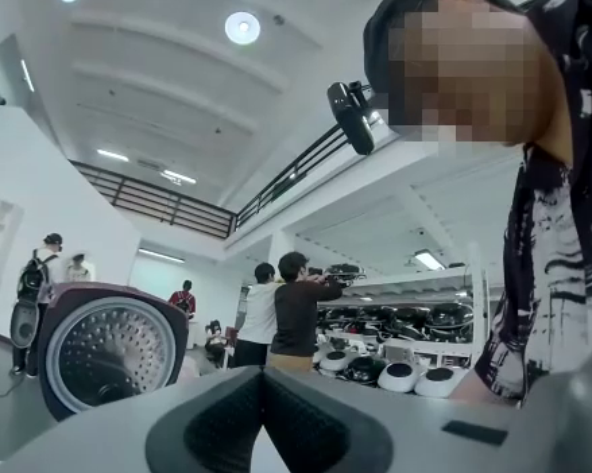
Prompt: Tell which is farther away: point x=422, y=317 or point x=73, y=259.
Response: point x=73, y=259

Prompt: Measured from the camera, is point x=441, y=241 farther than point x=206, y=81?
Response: nope

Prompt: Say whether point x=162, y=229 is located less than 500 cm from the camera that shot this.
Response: yep

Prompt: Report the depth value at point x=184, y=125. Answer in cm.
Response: ~522 cm

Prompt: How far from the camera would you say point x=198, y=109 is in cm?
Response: ~484 cm

